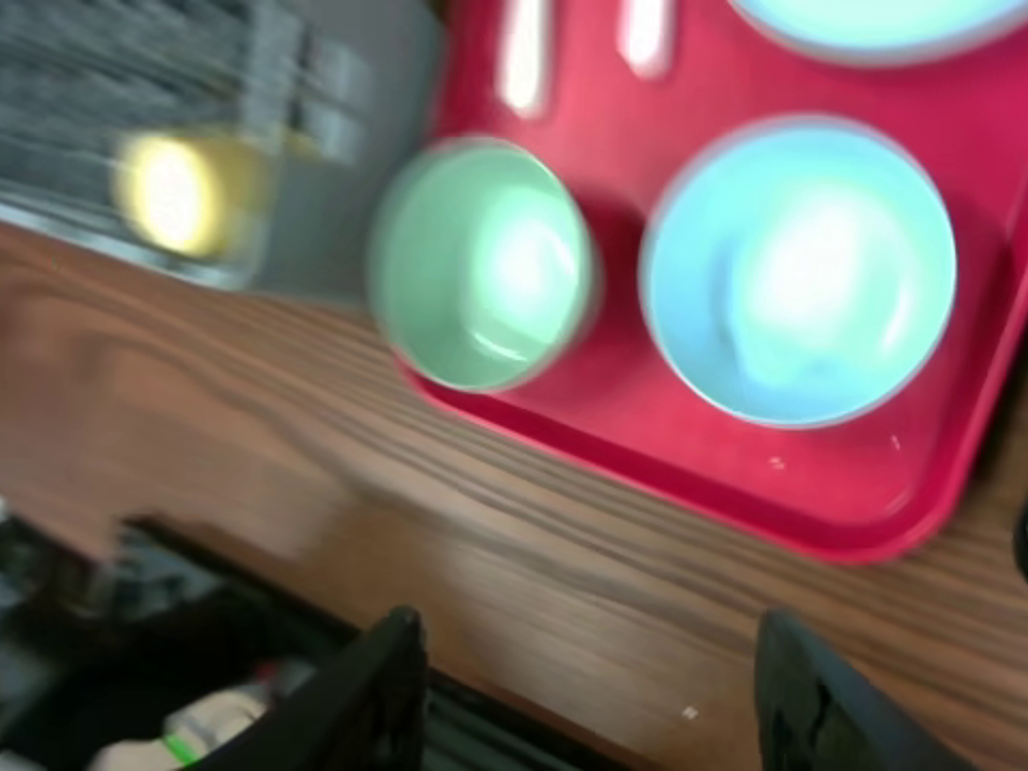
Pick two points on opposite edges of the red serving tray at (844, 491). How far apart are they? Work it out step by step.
Real span ≈ 21.7 cm
Edge pixels: (739, 527), (791, 52)
Span in pixels = sqrt((791 - 739)^2 + (527 - 52)^2) = 478 px
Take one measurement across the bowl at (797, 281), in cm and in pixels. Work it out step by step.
Real span ≈ 12.0 cm
Edge pixels: (688, 383), (912, 159)
Span in pixels = sqrt((912 - 688)^2 + (383 - 159)^2) = 317 px
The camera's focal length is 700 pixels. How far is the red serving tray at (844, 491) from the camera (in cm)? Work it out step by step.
Depth = focal length * real span / span in pixels = 700 * 21.7 / 478 = 31.8 cm
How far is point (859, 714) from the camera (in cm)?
6.4
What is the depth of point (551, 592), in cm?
38.0
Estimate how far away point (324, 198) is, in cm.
35.3
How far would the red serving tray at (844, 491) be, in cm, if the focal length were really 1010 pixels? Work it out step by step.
Depth = focal length * real span / span in pixels = 1010 * 21.7 / 478 = 45.9 cm
